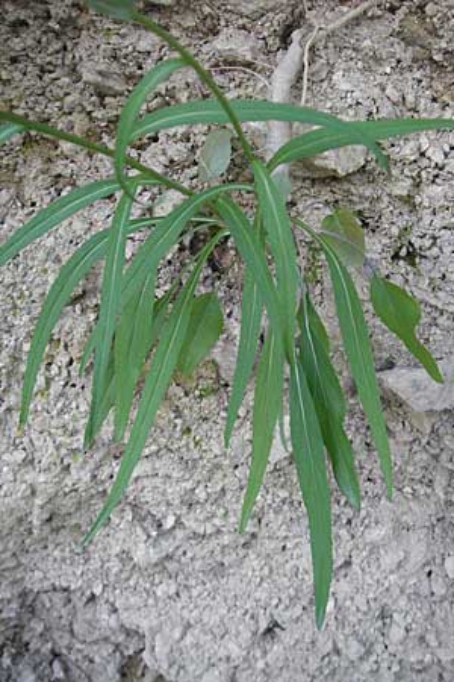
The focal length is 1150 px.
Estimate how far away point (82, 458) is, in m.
0.532
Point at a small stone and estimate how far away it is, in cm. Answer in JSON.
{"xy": [103, 81], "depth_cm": 52.9}
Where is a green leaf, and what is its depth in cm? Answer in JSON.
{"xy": [153, 390], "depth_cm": 44.6}
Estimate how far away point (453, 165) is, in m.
0.531
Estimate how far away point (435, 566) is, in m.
0.539
